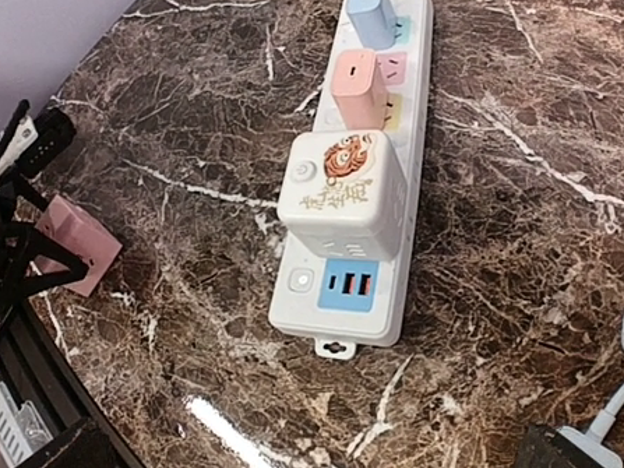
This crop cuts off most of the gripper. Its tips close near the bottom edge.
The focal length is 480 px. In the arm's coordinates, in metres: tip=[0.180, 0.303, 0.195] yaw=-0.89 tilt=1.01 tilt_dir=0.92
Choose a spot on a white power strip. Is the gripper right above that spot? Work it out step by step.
White power strip: pixel (295, 312)
Going straight down, the gripper lands at: (430, 453)
Gap right in the picture ~ -0.072 m
Gap up in the picture ~ 0.087 m
Picture right, in the arm's axes = (cos(yaw), sin(yaw)) = (cos(-0.89), sin(-0.89)) = (0.629, -0.777)
Picture up, in the arm's axes = (-sin(yaw), cos(yaw)) = (0.777, 0.629)
Move = gap right * picture right + gap up * picture up = -0.072 * (0.629, -0.777) + 0.087 * (0.777, 0.629) = (0.022, 0.111) m
New position = tip + move = (0.180, 0.303) + (0.022, 0.111) = (0.202, 0.414) m
Distance to move = sqrt(0.022**2 + 0.111**2) = 0.113 m
Lined up (within 0.02 m)? 0.113 >= 0.02, so no
